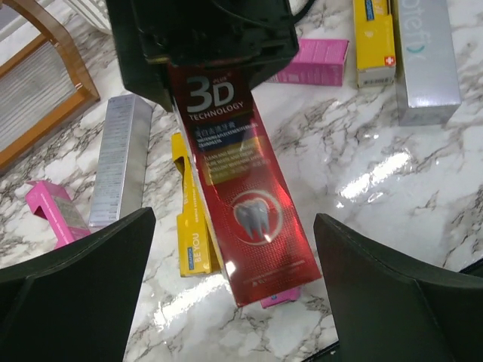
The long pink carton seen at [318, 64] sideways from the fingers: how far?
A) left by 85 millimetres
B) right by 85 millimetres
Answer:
B
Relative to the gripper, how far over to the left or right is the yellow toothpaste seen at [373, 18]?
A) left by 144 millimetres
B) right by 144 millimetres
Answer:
B
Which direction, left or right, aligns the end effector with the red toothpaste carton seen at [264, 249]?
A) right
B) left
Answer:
A
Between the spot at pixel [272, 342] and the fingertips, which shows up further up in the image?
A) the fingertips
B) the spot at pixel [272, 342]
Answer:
A
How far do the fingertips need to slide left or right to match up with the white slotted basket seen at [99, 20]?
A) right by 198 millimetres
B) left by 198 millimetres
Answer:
B
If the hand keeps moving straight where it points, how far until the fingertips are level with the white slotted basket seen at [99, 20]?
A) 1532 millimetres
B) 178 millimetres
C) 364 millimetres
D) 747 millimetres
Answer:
C
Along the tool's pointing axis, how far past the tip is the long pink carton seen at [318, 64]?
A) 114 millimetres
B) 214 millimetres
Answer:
B
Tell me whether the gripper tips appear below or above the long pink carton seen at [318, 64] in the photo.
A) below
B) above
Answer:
A
